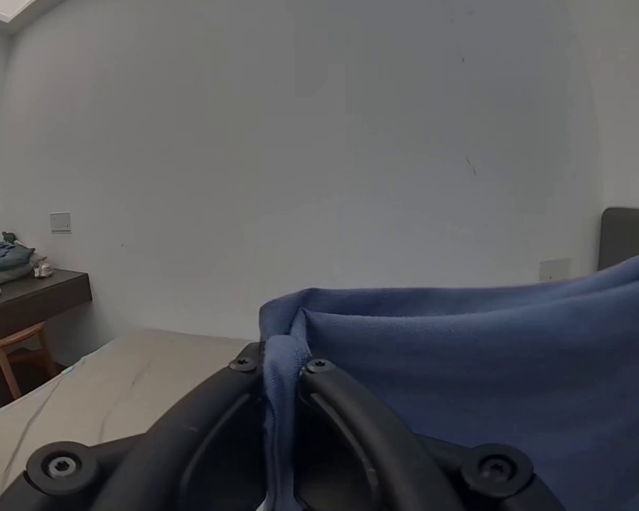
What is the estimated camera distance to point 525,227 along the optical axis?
925 millimetres

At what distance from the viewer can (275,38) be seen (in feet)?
2.787

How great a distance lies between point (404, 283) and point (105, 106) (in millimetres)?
1397

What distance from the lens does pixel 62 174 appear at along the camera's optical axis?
3.321 feet

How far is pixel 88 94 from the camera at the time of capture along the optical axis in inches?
36.26

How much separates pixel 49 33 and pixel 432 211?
2.148 m

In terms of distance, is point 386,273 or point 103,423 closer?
point 103,423

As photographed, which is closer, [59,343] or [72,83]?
[72,83]

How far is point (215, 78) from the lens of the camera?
2.925 feet

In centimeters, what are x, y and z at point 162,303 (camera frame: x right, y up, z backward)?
(-62.6, -21.2, -109.1)

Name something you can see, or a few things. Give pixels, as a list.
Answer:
- side table (15,297)
- cloth (482,383)

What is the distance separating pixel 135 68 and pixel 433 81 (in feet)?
3.811

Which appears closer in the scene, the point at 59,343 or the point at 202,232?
the point at 202,232

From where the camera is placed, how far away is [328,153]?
0.928m

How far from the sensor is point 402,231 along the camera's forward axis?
96.4cm

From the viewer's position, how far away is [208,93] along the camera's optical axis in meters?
0.905

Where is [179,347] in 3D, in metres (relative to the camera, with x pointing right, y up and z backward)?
(-0.506, -0.357, -0.998)

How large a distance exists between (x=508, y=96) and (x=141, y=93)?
1.400 m
